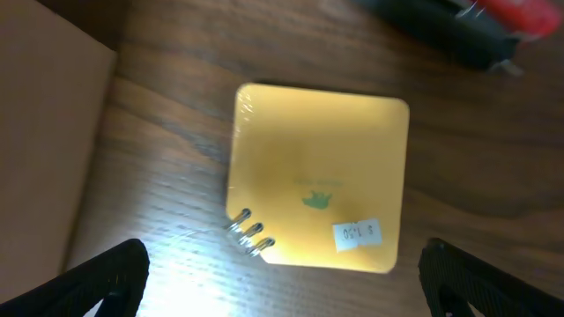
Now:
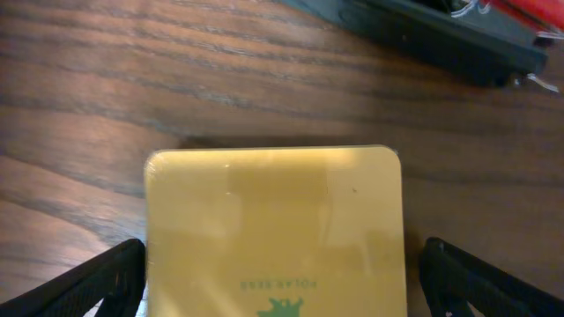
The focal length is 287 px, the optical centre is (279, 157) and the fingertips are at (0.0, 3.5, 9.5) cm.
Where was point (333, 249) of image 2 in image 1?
[357, 164]
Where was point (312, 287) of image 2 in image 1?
[339, 187]
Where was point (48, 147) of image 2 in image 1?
[158, 77]
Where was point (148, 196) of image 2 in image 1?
[236, 114]
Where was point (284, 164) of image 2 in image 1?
[331, 103]
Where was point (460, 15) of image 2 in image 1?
[459, 16]
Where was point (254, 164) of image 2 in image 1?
[311, 100]
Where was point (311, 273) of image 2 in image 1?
[340, 177]
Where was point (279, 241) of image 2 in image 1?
[322, 154]
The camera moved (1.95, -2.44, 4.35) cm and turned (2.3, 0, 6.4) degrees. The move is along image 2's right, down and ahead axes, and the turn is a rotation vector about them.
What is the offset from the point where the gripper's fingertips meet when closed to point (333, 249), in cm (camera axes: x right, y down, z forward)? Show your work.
In image 1: (357, 164)
Lens distortion: small
With the camera's turn undone = (357, 164) rotated by (-2.3, 0, -6.4) degrees = (358, 167)
Disparity in y = 167 - 249 = -82 px
Pixels from centre = 167 - 157 = 10 px
Depth = (focal length * move down - pixels from centre * move ahead) / disparity = (287 * (-2.44) - 10 * 4.35) / (-82) = (-700.28 - 43.5) / (-82) = -743.78 / (-82) = 9.1 cm
Right of the camera = (x - centre x) * depth / focal length = (333 - 279) * 9.1 / 287 = 1.7 cm
Down from the camera = (y - centre y) * depth / focal length = (249 - 157) * 9.1 / 287 = 2.9 cm
Offset = (right, down, depth) - fingertips = (1.7, 2.9, 9.1) - (0.0, 3.5, 9.5) = (1.7, -0.6, -0.4) cm
If I closed now, would that point be between the fingertips? yes
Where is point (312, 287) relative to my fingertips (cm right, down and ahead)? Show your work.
In image 1: (339, 187)
Lens distortion: small
With the camera's turn undone = (339, 187) rotated by (-2.3, 0, -6.4) degrees = (343, 192)
Disparity in y = 192 - 287 = -95 px
Pixels from centre = 192 - 157 = 35 px
Depth = (focal length * move down - pixels from centre * move ahead) / disparity = (287 * (-2.44) - 35 * 4.35) / (-95) = (-700.28 - 152.25) / (-95) = -852.53 / (-95) = 9.0 cm
Right of the camera = (x - centre x) * depth / focal length = (312 - 279) * 9.0 / 287 = 1.0 cm
Down from the camera = (y - centre y) * depth / focal length = (287 - 157) * 9.0 / 287 = 4.1 cm
Offset = (right, down, depth) - fingertips = (1.0, 4.1, 9.0) - (0.0, 3.5, 9.5) = (1.0, 0.6, -0.5) cm
If I closed now, would that point be between the fingertips? yes
